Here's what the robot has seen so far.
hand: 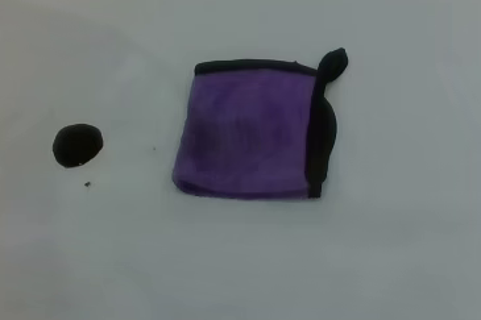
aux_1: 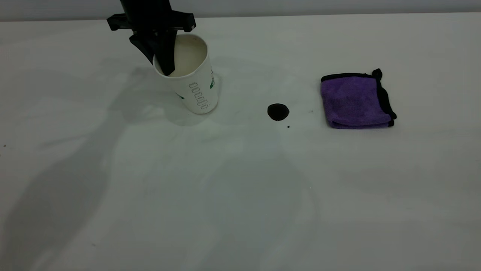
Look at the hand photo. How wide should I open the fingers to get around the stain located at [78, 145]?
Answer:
38 millimetres
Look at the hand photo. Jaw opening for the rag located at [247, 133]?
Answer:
114 millimetres
